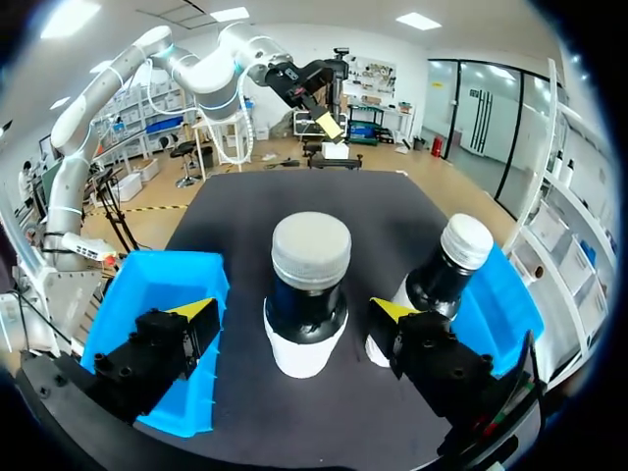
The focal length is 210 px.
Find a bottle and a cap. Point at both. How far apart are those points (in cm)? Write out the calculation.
Bottle: pixel (306, 313), depth ≈ 10.9 cm
Cap: pixel (310, 252), depth ≈ 9.2 cm
Difference across the image ≈ 3.7 cm
Depth difference = 10.9 - 9.2 = 1.7 cm
Total distance = √(difference across the image² + depth difference²) = √(3.7² + 1.7²) = 4.1 cm
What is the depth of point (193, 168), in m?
2.565
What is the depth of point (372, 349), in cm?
21.0
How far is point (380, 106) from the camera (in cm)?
354.2
